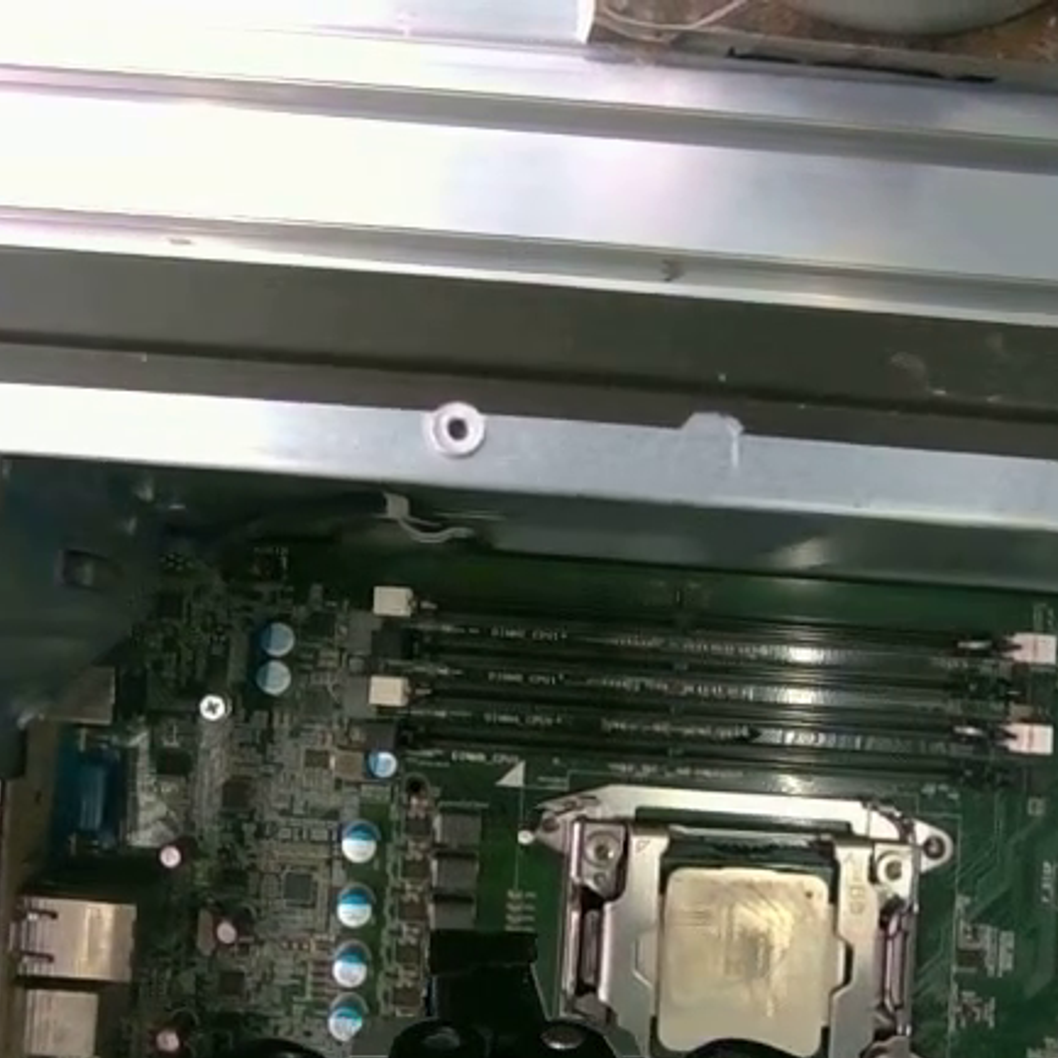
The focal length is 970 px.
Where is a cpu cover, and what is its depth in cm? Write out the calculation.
Location: (612, 910)
Opposite edges: (564, 927), (912, 952)
Apparent size = sqrt((912 - 564)**2 + (952 - 927)**2) = 349 px
Actual size ~ 8.2 cm
Depth = focal length * actual size / apparent size = 970 * 8.2 / 349 = 22.8 cm
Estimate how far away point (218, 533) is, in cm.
21.8
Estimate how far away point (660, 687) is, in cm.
23.3
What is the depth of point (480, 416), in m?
0.09
